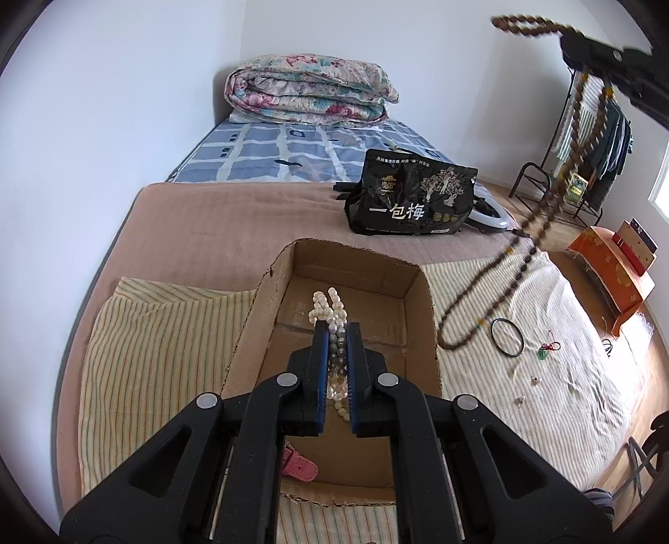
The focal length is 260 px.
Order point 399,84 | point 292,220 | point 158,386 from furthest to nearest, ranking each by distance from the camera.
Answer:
point 399,84 → point 292,220 → point 158,386

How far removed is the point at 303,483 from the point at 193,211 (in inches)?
17.33

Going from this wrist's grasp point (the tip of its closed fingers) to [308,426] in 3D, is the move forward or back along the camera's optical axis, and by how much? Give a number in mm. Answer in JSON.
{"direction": "back", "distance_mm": 66}

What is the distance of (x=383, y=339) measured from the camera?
0.286 metres

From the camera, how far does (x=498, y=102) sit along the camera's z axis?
4.529 feet

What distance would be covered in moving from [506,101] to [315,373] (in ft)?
7.399

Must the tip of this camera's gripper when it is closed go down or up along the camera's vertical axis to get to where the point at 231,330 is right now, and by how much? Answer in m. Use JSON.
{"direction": "down", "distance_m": 0.040}

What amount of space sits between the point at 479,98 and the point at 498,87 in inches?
8.73

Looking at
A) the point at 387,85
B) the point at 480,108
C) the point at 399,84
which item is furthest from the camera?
the point at 480,108

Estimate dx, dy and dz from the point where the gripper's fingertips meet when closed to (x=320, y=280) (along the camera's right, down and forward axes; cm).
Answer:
(-1.9, -1.2, 20.4)

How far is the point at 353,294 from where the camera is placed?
1.074 feet

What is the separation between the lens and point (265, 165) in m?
0.614

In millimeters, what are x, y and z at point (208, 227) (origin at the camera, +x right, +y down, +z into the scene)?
(-210, -59, 385)

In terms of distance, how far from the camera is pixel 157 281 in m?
0.288

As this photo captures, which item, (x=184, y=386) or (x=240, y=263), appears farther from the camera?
(x=240, y=263)

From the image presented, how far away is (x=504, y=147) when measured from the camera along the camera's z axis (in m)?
1.657

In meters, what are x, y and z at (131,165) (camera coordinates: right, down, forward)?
(-0.396, -0.190, 0.354)

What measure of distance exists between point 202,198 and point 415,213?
0.399 m

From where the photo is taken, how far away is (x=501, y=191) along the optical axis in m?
1.807

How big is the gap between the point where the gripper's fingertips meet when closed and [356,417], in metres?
0.065

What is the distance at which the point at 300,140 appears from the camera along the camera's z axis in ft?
2.625

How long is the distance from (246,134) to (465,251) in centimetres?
80.2

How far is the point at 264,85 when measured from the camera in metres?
0.818

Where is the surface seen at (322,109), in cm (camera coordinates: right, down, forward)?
(-5.7, -65.3, 95.1)

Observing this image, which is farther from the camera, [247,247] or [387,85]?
[387,85]

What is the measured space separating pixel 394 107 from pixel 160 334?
5.551 ft
